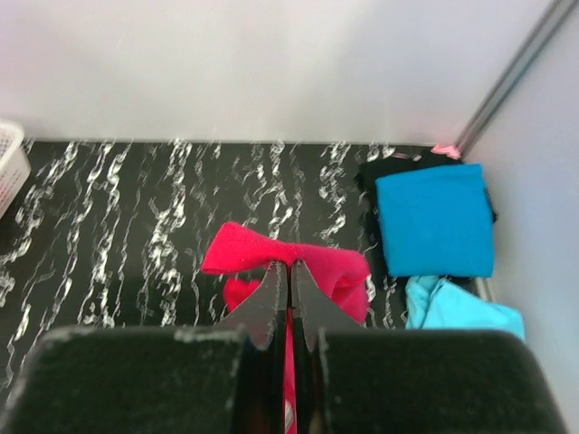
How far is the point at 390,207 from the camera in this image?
659 mm

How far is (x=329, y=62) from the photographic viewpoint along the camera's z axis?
0.63 metres

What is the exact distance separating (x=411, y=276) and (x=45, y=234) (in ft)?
2.29

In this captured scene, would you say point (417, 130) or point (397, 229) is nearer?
point (397, 229)

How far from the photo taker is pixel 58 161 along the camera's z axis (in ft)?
2.47

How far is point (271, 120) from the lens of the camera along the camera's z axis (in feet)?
2.47

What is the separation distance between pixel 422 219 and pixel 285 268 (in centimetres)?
56.7

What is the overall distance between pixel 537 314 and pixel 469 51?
1.526ft

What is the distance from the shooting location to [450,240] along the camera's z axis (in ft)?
2.10

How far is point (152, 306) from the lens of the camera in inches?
24.41

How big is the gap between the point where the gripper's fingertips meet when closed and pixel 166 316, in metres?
0.53

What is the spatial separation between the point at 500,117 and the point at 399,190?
0.25 metres

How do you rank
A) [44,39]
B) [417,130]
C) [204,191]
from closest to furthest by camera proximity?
[44,39], [204,191], [417,130]

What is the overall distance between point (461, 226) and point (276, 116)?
0.42 metres

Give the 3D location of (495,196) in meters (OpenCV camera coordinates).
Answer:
(0.406, -0.049, 0.706)

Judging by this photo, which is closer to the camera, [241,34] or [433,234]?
[241,34]

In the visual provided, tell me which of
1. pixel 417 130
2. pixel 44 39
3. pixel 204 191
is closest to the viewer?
pixel 44 39

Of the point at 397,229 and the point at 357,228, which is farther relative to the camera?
the point at 357,228

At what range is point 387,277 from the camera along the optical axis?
0.67 metres

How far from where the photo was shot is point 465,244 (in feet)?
2.11

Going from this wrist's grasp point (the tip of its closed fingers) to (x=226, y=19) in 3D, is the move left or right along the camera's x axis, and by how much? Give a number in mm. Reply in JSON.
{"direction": "left", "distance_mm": 102}

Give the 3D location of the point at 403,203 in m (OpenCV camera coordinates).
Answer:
(0.205, -0.032, 0.657)

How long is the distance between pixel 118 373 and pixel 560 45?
72.6 centimetres

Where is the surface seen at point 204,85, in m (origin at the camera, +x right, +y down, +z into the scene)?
(-0.166, -0.255, 0.664)

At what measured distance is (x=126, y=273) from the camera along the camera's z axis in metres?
0.65

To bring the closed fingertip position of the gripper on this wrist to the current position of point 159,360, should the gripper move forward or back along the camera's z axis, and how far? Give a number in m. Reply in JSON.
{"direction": "back", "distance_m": 0.117}

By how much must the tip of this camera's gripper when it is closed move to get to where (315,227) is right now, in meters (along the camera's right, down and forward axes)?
(0.046, -0.006, 0.562)
